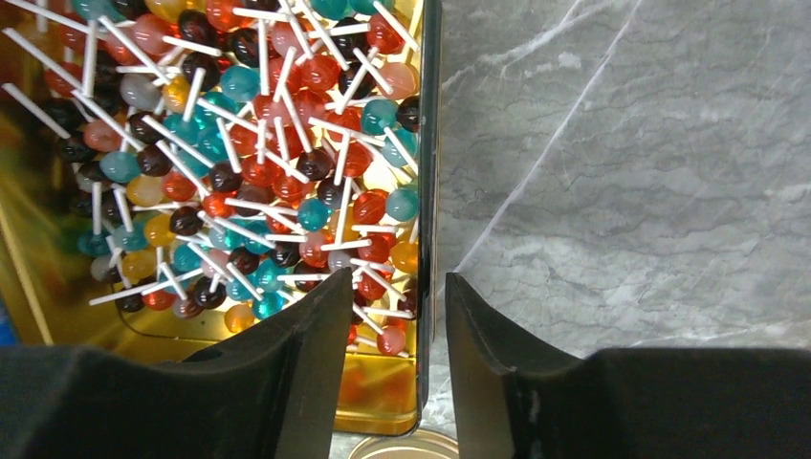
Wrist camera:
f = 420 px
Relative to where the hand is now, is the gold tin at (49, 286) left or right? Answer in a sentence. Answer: The lateral correction needed for the gold tin at (49, 286) is to the left.
